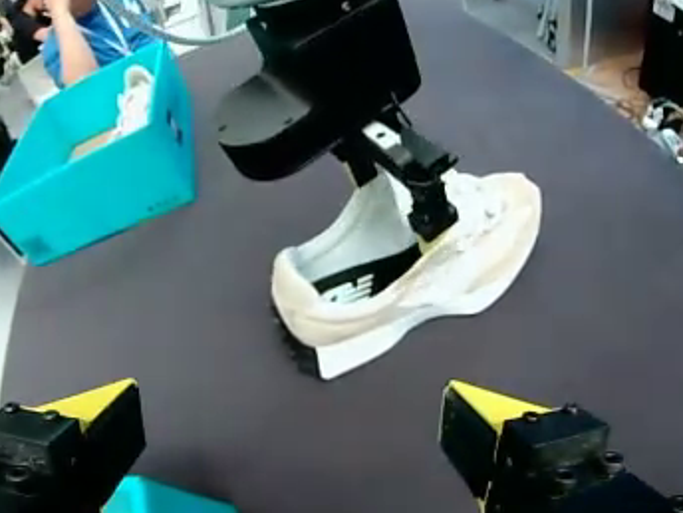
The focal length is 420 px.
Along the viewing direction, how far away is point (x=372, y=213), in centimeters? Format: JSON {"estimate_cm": 36.6}
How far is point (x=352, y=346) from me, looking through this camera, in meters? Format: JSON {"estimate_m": 0.357}
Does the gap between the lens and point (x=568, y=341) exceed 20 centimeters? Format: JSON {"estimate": true}
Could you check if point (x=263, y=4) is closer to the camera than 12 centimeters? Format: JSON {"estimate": false}
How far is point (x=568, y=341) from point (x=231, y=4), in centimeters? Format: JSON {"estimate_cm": 37.4}
